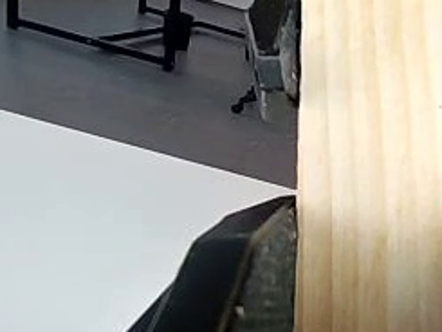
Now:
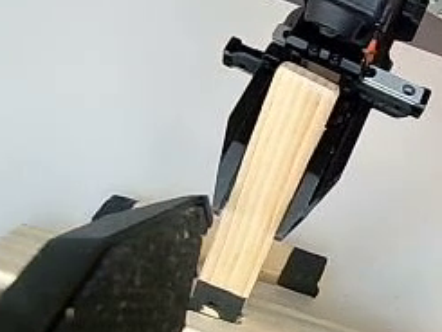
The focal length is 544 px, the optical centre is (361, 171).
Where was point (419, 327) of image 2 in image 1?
out of view
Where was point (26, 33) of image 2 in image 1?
[3, 247]
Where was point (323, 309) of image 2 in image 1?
out of view
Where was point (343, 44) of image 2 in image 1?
hidden
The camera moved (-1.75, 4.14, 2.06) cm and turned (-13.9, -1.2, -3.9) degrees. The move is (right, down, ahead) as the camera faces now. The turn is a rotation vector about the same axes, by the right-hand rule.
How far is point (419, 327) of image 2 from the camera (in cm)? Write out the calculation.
Match in image 1: out of view, so can't triangulate
Estimated depth ≈ 32.7 cm
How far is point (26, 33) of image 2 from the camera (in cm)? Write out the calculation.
Match in image 1: (3, 247)
Lens distortion: small
Without the rotation = (3, 247) rotated by (13.9, 1.2, 3.9) degrees = (19, 90)
Disparity in y = 90 - 33 = 57 px
Pixels from centre = 90 - 171 = -81 px
Depth = (focal length · move down - pixels from centre · move ahead) / disparity = (544 · 4.14 - (-81) · 2.06) / 57 = (2252.16 - (-166.86)) / 57 = 2419.02 / 57 = 42.4 cm
